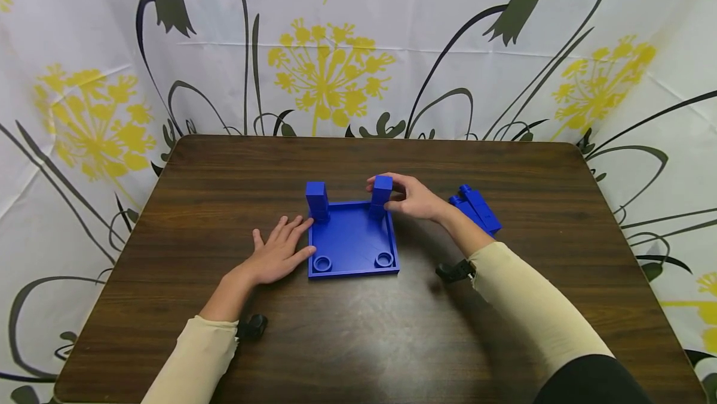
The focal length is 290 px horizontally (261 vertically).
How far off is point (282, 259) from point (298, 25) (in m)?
0.470

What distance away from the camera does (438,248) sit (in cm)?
58.5

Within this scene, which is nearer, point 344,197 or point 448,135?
point 344,197

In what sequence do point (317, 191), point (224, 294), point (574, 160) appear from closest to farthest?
point (224, 294) → point (317, 191) → point (574, 160)

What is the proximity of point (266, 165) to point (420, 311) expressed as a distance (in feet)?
1.612

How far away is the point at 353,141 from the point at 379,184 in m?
0.286

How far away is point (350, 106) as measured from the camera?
67.9 cm

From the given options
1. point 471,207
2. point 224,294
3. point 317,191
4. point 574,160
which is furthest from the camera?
point 574,160

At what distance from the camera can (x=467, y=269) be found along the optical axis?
0.448m

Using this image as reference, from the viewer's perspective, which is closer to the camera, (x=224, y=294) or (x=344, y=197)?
(x=224, y=294)

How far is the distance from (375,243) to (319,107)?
14.59 inches

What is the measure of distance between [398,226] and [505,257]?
239mm

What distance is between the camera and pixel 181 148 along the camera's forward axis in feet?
2.409

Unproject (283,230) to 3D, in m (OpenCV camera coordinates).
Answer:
(-0.144, 0.061, 0.563)

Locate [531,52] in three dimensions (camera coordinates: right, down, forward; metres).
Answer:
(0.343, -0.328, 0.571)

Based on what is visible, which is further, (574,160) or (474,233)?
(574,160)

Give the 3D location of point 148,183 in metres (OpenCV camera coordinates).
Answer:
(-0.466, -0.046, 0.651)

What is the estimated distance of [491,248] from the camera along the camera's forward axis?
411mm

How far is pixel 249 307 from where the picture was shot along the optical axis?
1.693 ft

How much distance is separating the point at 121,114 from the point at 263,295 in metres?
0.472

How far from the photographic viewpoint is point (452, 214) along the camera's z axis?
0.456 metres

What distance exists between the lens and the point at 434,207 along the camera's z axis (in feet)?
1.530

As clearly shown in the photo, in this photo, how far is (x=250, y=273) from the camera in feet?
1.519
